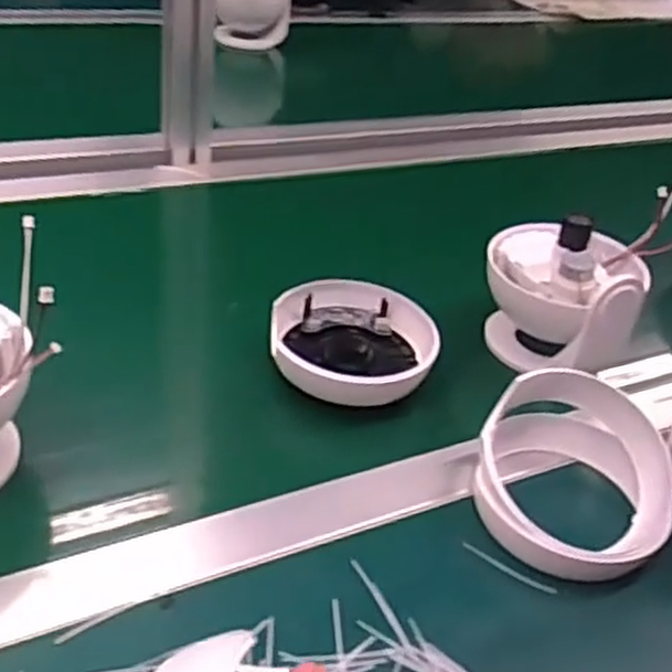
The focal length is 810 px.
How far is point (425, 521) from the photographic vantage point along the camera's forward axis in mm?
483

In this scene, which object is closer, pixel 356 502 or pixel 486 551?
pixel 486 551

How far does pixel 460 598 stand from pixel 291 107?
1.262m

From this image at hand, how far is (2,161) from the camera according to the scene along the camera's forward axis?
2.660ft

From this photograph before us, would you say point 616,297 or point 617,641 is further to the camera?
point 616,297

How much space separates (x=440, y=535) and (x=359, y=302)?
197 mm

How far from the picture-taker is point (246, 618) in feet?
1.344

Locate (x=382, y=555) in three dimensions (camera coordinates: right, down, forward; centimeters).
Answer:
(2.6, 12.3, 45.6)

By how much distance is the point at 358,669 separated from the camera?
0.390 metres

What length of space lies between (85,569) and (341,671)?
198mm

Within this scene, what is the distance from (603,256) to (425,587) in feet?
1.072

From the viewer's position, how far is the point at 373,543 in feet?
1.519

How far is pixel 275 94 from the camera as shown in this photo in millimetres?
1265

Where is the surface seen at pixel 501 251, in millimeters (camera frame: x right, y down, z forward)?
(128, -65, 624)

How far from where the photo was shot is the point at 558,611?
17.06 inches

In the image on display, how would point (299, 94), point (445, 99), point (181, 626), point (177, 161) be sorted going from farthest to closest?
point (445, 99) > point (299, 94) > point (177, 161) > point (181, 626)

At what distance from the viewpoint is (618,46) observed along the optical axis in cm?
190.7

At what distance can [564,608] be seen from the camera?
0.436 m

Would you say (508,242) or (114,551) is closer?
(114,551)

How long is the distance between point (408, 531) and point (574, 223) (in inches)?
10.14

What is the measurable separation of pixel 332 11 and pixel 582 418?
1116 mm

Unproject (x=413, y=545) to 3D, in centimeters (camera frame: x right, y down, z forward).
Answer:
(4.5, 12.1, 46.7)

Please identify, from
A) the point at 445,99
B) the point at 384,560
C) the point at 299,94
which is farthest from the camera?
the point at 445,99
